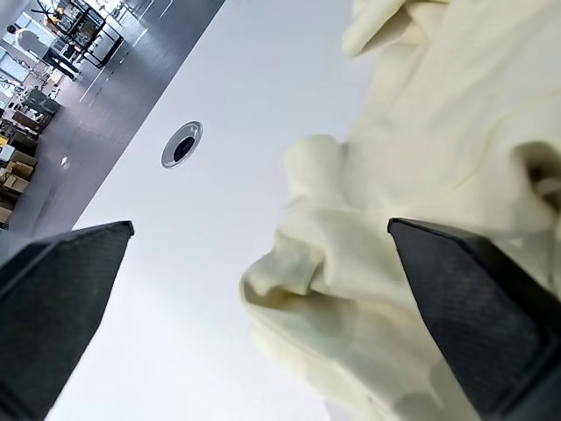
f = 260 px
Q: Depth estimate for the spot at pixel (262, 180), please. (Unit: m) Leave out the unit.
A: 0.211
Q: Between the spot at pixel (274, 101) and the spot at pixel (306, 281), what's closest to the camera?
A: spot at pixel (306, 281)
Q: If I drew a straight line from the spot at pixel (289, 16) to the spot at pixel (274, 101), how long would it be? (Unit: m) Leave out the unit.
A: 0.141
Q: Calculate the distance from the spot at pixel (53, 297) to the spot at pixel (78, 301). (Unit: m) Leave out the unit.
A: 0.010
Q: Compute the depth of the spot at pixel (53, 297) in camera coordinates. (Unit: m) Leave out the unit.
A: 0.060
